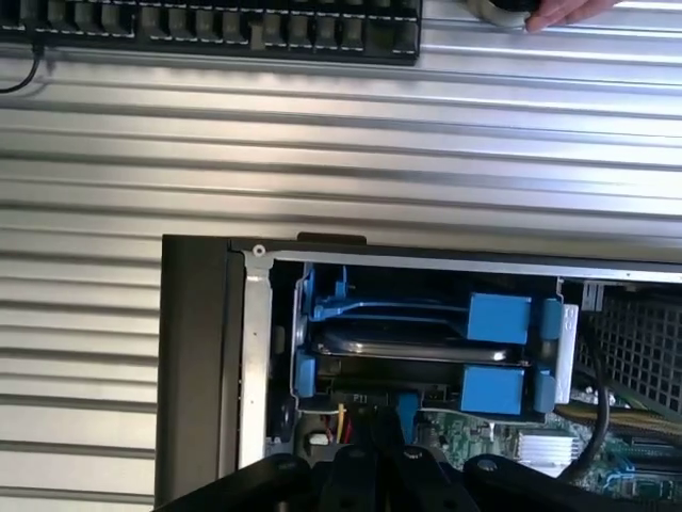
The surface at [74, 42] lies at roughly 32.0 cm from the camera.
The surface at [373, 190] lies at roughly 34.2 cm from the camera.
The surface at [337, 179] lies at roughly 34.2 cm from the camera.
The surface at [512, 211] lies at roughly 34.2 cm from the camera.
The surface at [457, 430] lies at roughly 32.6 cm from the camera.
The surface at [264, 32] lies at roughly 30.3 cm from the camera.
